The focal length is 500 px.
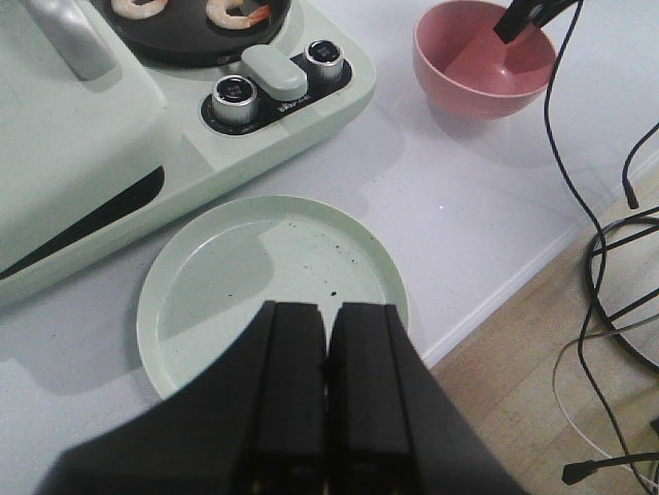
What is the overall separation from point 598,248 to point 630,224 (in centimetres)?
13.6

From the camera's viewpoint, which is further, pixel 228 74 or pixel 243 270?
pixel 228 74

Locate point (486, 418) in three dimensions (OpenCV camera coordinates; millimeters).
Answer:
(343, 425, 1119)

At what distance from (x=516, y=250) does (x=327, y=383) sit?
0.36 metres

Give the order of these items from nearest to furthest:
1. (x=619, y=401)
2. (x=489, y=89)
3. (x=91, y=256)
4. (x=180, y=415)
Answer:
(x=180, y=415) < (x=91, y=256) < (x=489, y=89) < (x=619, y=401)

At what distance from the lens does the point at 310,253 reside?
39.3cm

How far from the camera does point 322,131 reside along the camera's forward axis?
415 mm

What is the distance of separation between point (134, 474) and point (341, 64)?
1.274 ft

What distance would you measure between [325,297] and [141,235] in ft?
0.46

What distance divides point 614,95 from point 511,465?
2.754ft

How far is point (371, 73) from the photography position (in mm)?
432

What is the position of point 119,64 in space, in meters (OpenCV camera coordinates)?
(-0.125, -0.095, 0.302)

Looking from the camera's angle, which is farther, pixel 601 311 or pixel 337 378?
pixel 601 311

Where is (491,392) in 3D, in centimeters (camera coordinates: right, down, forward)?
(36.5, 37.9, 115.1)

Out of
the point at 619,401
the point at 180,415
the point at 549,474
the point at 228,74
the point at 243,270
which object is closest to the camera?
the point at 180,415

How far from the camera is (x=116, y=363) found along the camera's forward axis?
33.8 cm

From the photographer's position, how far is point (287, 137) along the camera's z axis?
0.39 meters

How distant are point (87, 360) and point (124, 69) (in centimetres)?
18.9

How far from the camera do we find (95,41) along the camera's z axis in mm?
286

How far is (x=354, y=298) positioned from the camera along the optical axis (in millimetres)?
377

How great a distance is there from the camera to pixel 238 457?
6.5 centimetres

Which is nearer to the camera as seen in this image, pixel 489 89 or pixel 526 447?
pixel 489 89

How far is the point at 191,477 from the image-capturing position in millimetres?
61
